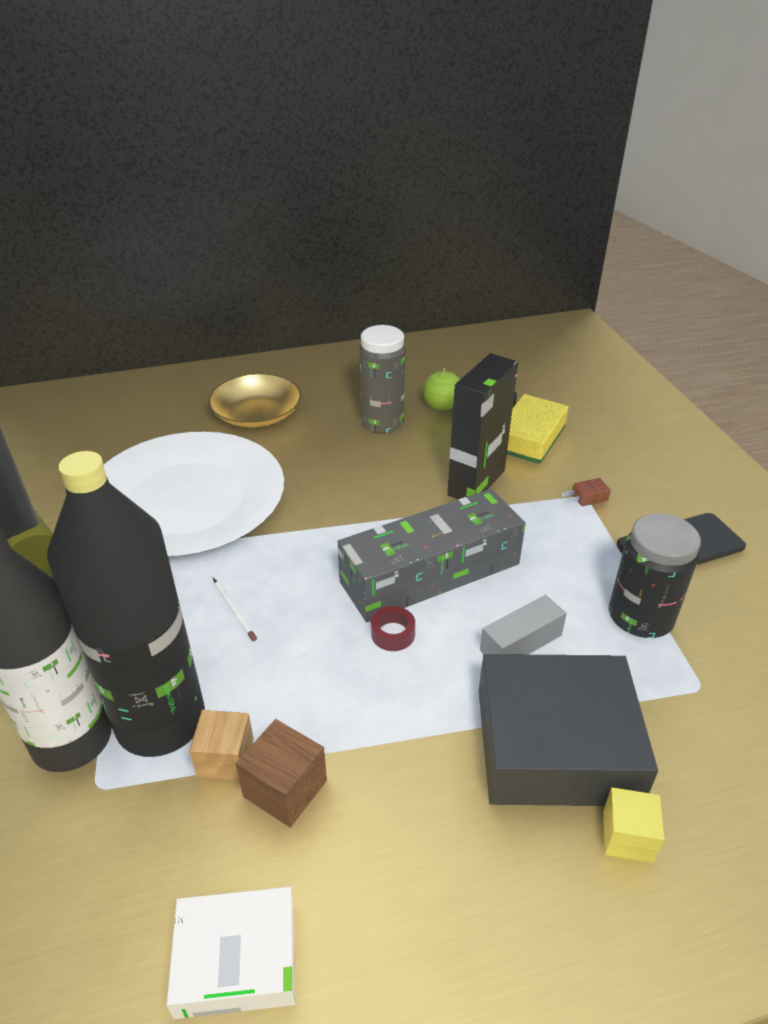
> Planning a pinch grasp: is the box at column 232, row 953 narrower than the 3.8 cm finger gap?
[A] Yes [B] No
[B]
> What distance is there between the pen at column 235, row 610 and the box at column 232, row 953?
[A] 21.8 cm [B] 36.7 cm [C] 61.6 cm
[B]
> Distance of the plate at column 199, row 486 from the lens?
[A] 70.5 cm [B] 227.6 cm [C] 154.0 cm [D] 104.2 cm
[D]
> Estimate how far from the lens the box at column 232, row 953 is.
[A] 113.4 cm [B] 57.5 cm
[B]
